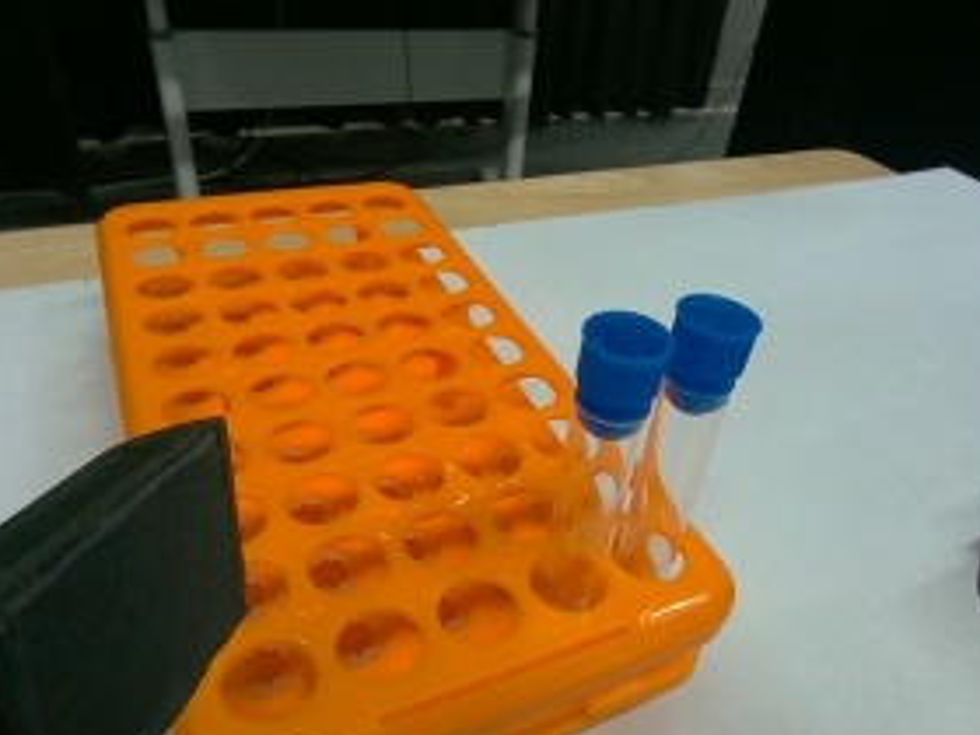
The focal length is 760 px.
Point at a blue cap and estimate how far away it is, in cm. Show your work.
Position in the image: (624, 341)
Opposite edges: (624, 313), (624, 435)
Apparent size = 435 - 313 = 122 px
Real size ≈ 2.2 cm
Depth = focal length × real size / apparent size = 760 × 2.2 / 122 = 13.7 cm
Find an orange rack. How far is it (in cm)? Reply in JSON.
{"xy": [309, 316], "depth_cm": 24.7}
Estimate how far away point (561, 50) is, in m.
2.23
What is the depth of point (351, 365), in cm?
23.2
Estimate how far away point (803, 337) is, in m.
0.37
